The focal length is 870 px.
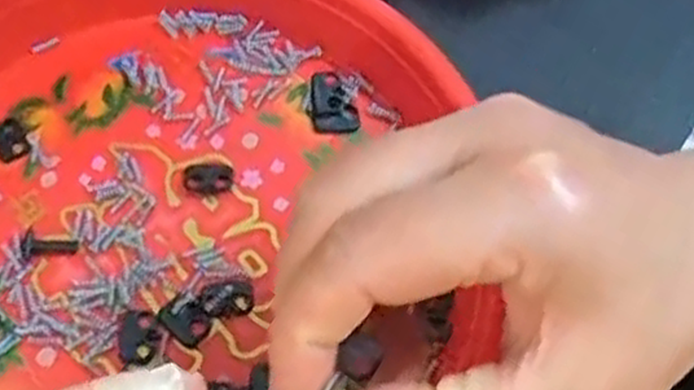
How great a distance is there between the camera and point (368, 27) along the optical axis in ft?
1.059

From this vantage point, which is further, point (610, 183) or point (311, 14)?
point (311, 14)

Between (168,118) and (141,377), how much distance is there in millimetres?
153

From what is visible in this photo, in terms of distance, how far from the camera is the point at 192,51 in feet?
1.112

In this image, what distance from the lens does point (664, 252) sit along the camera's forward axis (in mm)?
201

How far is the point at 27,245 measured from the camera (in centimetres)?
30.1

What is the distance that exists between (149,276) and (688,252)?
17.6 centimetres

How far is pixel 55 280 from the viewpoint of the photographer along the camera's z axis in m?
0.297

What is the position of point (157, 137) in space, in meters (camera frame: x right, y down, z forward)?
(-0.071, -0.021, 0.322)

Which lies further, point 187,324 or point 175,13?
point 175,13

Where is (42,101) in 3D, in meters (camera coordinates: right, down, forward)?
(-0.115, -0.035, 0.327)

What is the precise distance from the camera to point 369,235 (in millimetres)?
186

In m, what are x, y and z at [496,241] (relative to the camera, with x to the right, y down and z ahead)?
(0.031, 0.010, 0.182)

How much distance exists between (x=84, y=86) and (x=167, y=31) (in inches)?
1.54

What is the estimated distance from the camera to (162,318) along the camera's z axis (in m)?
0.293

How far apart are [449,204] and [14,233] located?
0.184 meters

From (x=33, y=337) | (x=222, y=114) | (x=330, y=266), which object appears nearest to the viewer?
(x=330, y=266)

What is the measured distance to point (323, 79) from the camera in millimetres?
329

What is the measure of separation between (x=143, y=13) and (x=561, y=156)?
0.213 m

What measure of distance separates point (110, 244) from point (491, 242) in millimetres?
167

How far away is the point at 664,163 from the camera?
0.759ft

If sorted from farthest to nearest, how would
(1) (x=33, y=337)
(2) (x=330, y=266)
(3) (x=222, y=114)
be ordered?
(3) (x=222, y=114) > (1) (x=33, y=337) > (2) (x=330, y=266)

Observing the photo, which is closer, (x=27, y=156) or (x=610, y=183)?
(x=610, y=183)
